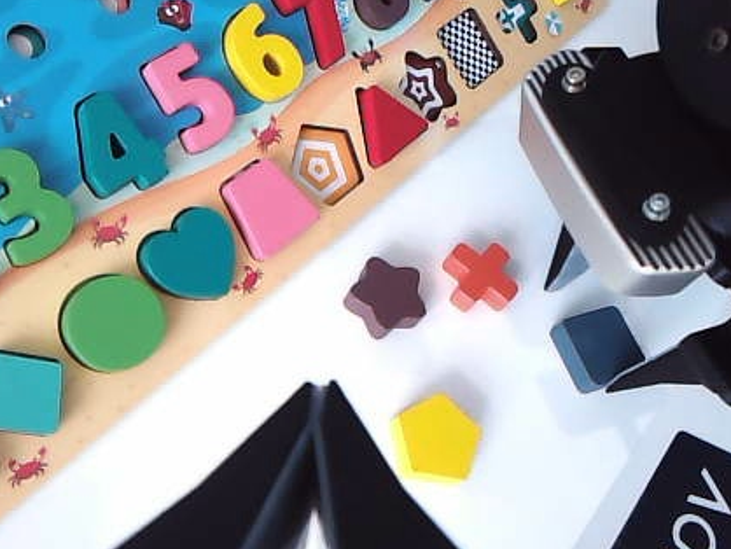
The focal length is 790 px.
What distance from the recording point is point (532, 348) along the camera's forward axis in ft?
1.30

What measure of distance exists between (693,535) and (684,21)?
325 mm

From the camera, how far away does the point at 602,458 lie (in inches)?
15.04

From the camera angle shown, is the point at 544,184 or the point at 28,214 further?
the point at 28,214

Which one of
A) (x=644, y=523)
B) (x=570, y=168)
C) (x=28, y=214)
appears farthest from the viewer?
(x=644, y=523)

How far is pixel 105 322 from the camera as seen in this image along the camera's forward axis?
312 millimetres

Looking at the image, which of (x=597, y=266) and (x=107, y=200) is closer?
(x=597, y=266)

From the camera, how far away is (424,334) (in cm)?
37.9

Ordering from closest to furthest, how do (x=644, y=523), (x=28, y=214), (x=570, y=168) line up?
(x=570, y=168), (x=28, y=214), (x=644, y=523)

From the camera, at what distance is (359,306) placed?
36.4cm

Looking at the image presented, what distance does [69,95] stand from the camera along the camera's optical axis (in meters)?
0.32

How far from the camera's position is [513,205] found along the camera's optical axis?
1.418 feet

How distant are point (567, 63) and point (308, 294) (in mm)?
186

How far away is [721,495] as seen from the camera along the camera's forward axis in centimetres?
43.8

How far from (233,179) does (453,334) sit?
12.8 cm

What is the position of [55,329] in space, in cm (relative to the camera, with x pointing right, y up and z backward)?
(-12.0, -2.1, -30.8)

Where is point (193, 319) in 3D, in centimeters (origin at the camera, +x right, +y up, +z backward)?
(-7.3, -1.9, -33.6)

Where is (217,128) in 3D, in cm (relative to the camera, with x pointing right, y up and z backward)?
(-6.5, 6.4, -34.7)

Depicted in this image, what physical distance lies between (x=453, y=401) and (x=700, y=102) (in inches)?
8.39

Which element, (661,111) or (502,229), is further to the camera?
(502,229)

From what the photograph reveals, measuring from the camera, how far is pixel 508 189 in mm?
436

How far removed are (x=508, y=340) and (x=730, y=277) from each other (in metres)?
0.15

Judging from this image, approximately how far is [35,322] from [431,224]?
195mm
